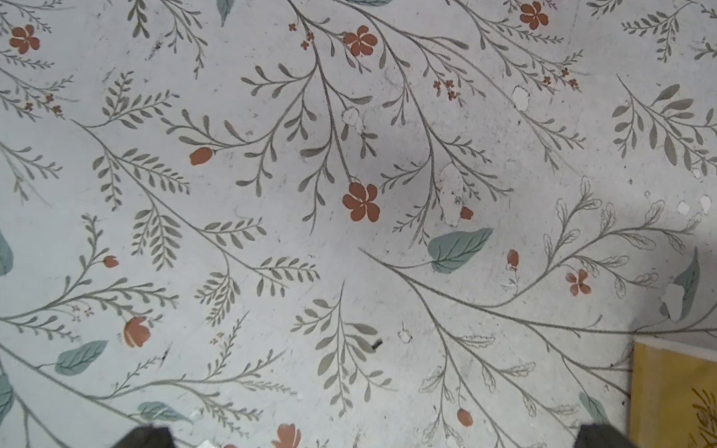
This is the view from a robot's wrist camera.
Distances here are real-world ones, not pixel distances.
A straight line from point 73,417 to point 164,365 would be 4.3cm long.
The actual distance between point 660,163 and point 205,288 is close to 22.7cm.
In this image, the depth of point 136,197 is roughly 21.6cm.
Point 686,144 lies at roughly 21.2cm from the camera.
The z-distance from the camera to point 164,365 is 21.0cm.
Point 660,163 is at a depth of 21.2cm.
